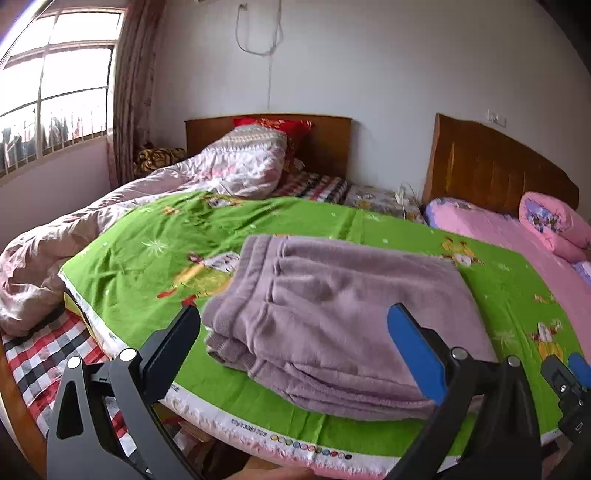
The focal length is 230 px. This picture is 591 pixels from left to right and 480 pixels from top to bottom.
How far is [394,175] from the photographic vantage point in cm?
151.0

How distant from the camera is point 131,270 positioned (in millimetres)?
317

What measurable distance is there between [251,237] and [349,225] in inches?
10.80

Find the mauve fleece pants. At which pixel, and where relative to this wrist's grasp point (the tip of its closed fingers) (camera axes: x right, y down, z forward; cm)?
[332,314], offset (3.6, 3.2, 7.9)

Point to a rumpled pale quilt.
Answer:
[92, 229]

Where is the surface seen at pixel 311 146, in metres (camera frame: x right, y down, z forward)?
(0.124, -0.718, 1.572)

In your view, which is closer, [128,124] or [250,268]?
[250,268]

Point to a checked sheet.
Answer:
(44, 362)

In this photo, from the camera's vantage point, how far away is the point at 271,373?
0.160 m

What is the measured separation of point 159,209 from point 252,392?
0.471 meters

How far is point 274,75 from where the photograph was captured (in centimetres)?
141.0

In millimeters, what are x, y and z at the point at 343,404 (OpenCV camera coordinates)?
(37, 122, 140)

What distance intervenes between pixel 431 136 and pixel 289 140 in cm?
101.9

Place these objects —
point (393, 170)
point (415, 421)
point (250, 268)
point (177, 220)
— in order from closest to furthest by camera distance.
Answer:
point (415, 421) < point (250, 268) < point (177, 220) < point (393, 170)

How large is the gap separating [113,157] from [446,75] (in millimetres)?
2718

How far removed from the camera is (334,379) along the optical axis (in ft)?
0.468

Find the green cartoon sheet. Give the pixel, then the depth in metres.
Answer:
[147, 244], 0.374 metres

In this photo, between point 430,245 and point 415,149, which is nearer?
point 430,245

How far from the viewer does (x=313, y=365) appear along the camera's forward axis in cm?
14.9

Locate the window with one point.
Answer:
(55, 85)

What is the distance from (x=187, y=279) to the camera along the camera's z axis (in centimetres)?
31.2

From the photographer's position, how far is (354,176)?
1608 millimetres
